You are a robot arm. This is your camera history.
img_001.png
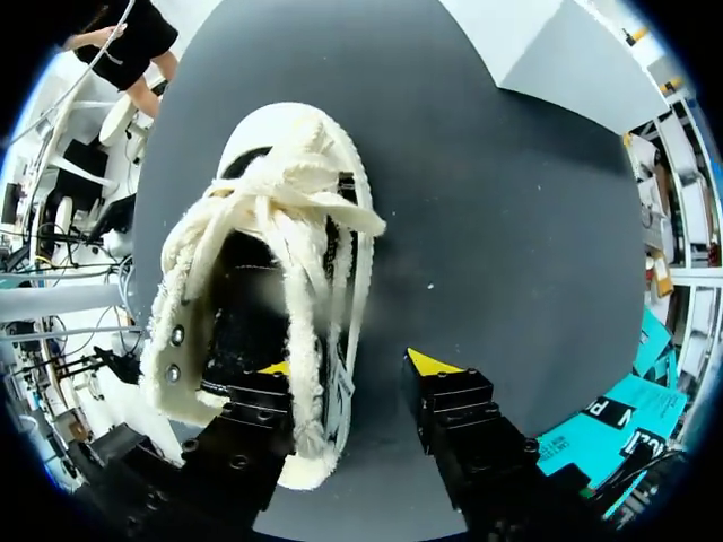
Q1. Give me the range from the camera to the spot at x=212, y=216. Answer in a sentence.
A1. The distance from the camera to the spot at x=212, y=216 is 8.0 centimeters.

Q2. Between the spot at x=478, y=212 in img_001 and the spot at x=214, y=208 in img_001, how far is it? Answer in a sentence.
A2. The straight-line distance between the spot at x=214, y=208 in img_001 and the spot at x=478, y=212 in img_001 is 16.8 centimeters.

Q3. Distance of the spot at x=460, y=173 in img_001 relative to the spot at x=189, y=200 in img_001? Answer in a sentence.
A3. The spot at x=189, y=200 in img_001 and the spot at x=460, y=173 in img_001 sit about 22.2 centimeters from each other.

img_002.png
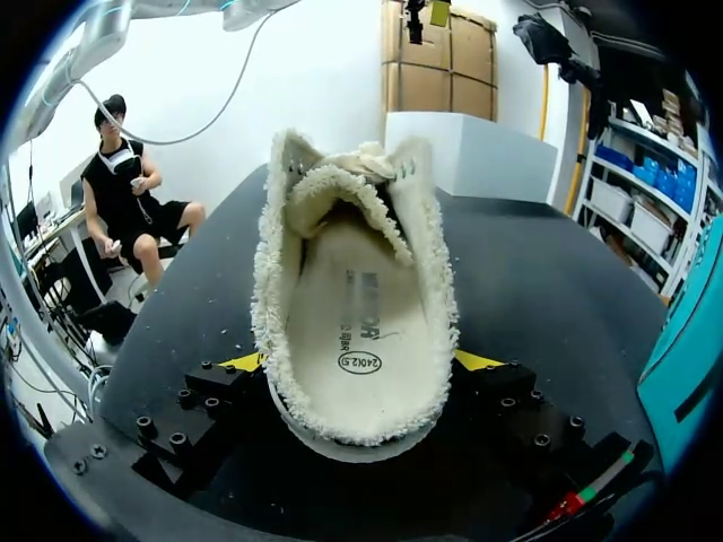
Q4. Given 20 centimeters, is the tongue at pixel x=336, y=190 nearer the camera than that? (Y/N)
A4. Y

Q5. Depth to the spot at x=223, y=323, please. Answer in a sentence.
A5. The distance between the lens and the spot at x=223, y=323 is 13.2 centimeters.

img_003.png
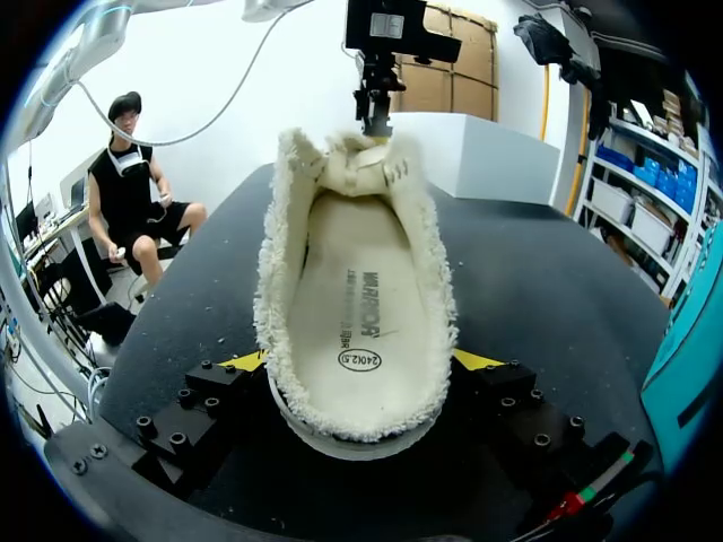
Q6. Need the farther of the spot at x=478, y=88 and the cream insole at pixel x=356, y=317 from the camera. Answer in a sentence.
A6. Comparing the cream insole at pixel x=356, y=317 and the spot at x=478, y=88, the more distant object is the spot at x=478, y=88.

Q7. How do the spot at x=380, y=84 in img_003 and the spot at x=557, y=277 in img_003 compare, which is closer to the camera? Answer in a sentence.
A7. Comparing how far the spot at x=380, y=84 in img_003 and the spot at x=557, y=277 in img_003 are from the camera, the nearer is the spot at x=380, y=84 in img_003.

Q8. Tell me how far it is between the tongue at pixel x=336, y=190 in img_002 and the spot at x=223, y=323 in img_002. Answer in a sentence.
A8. The direct distance between the tongue at pixel x=336, y=190 in img_002 and the spot at x=223, y=323 in img_002 works out to 10.8 centimeters.

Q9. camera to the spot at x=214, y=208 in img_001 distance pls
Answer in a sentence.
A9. The estimated depth of the spot at x=214, y=208 in img_001 from the camera is 8.1 centimeters.

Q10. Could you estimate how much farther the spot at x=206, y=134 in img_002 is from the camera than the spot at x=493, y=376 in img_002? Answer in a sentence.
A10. Depth-wise, the spot at x=206, y=134 in img_002 exceeds the spot at x=493, y=376 in img_002 by 103.3 centimeters.

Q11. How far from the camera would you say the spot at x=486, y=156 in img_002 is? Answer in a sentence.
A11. In camera coordinates, the spot at x=486, y=156 in img_002 has a depth of 33.3 centimeters.

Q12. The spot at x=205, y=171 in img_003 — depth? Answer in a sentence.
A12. The estimated depth of the spot at x=205, y=171 in img_003 from the camera is 124.2 centimeters.

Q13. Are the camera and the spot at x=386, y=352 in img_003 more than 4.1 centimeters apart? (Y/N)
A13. Y

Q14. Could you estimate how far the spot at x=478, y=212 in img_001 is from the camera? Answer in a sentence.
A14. By my estimate, the spot at x=478, y=212 in img_001 is 16.1 centimeters from the camera.

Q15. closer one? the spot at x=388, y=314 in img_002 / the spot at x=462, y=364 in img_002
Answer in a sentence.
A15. Out of the spot at x=388, y=314 in img_002 and the spot at x=462, y=364 in img_002, closest to the camera is the spot at x=462, y=364 in img_002.

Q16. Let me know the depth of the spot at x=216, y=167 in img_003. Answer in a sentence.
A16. The z-distance from the camera to the spot at x=216, y=167 in img_003 is 125.3 centimeters.

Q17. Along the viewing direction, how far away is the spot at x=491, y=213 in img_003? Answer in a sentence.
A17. Measured from the camera, the spot at x=491, y=213 in img_003 is 31.6 centimeters away.

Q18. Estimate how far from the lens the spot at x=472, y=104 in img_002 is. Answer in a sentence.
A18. The scene depth at the spot at x=472, y=104 in img_002 is 118.3 centimeters.

